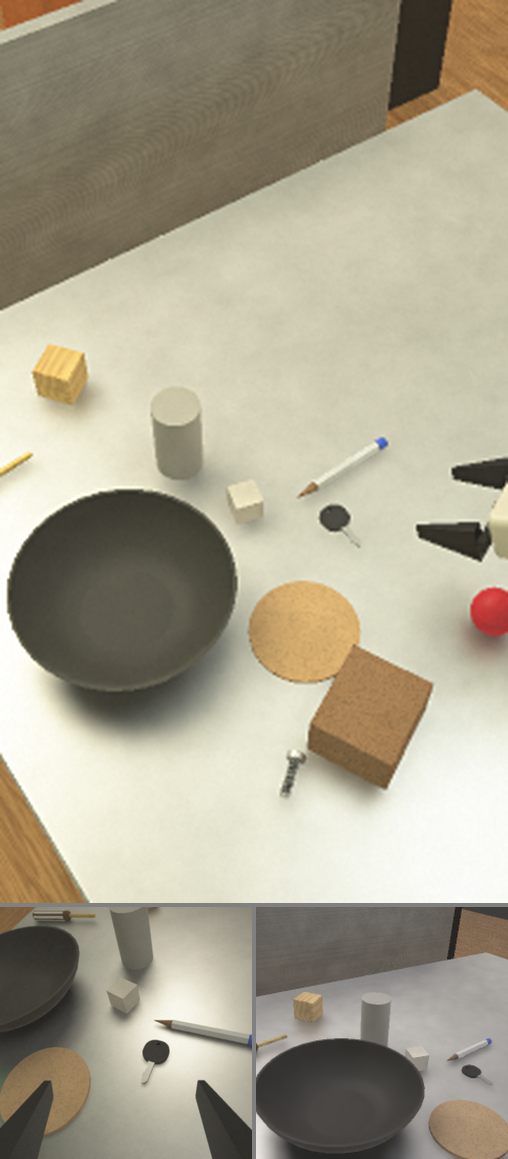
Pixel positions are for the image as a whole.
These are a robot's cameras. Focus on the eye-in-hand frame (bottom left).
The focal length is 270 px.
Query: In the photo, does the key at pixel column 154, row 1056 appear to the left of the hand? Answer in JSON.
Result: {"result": false}
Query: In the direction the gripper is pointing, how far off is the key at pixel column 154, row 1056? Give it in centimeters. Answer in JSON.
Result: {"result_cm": 11.7}
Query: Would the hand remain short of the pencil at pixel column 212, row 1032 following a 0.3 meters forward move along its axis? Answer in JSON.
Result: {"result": false}
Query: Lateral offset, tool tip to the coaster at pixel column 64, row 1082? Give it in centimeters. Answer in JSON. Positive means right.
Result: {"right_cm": -5.8}
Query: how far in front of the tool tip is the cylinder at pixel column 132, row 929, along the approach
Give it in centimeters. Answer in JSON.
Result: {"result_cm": 22.0}
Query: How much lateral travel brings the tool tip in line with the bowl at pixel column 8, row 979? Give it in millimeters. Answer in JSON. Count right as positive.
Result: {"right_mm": -166}
